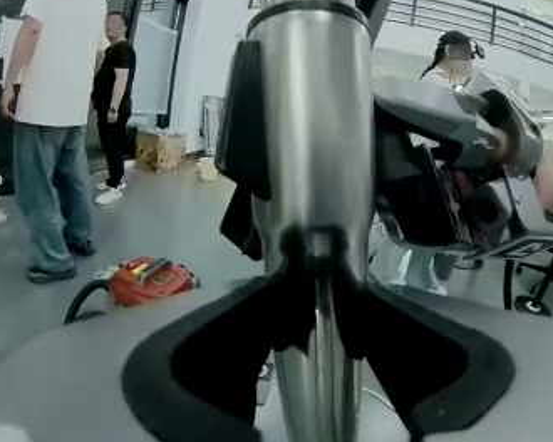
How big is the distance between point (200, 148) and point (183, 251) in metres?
2.94

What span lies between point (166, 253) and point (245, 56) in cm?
177.1

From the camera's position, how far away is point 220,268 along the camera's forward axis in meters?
1.63

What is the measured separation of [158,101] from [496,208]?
4.17 metres

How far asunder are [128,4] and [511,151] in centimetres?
377.6

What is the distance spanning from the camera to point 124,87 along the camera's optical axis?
1791mm

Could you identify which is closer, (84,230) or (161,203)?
(84,230)

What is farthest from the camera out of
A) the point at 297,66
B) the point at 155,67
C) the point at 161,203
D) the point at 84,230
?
the point at 155,67

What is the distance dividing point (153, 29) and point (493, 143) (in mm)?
4053

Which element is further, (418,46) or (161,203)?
(418,46)

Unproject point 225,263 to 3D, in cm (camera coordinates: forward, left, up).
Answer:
(169.0, 33.1, -28.1)

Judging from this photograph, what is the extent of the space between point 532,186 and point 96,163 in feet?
11.75

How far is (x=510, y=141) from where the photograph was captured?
0.13m

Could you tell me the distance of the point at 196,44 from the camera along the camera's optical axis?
10.297 ft

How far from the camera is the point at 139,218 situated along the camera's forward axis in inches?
80.61

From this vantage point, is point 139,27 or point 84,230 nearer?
point 84,230

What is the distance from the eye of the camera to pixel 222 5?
3.20 metres

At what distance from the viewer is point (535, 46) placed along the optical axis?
2.41 meters

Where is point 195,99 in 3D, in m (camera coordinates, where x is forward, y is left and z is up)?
(3.612, 1.326, 1.836)

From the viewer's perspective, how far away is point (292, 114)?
0.287 feet

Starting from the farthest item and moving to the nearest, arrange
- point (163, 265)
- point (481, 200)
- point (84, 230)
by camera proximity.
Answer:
point (84, 230) → point (163, 265) → point (481, 200)

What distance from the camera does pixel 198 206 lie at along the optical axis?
8.091 ft

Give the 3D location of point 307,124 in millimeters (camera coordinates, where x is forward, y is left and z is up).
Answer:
(88, -11, 35)
